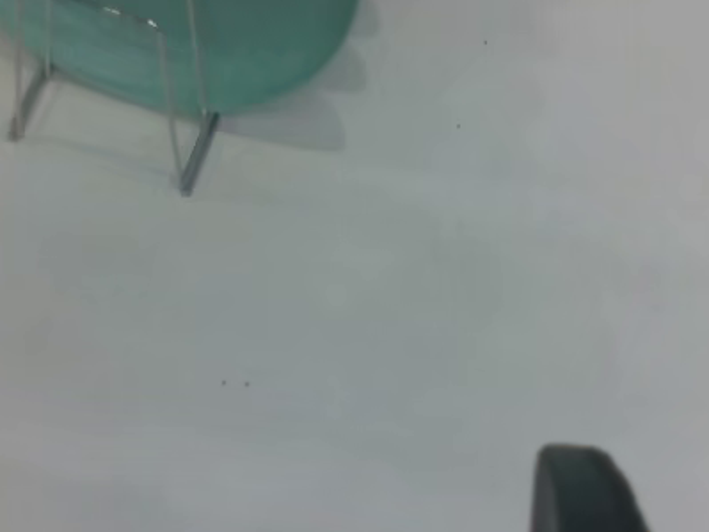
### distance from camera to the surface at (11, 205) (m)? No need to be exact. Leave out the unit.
0.48

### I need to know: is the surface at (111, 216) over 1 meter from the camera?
Nope

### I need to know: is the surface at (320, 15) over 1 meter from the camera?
Nope

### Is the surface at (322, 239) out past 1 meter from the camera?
Nope

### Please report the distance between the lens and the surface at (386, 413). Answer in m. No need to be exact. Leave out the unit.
0.46

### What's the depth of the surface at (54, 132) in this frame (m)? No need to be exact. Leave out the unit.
0.51

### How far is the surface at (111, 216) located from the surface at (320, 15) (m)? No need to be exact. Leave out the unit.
0.13

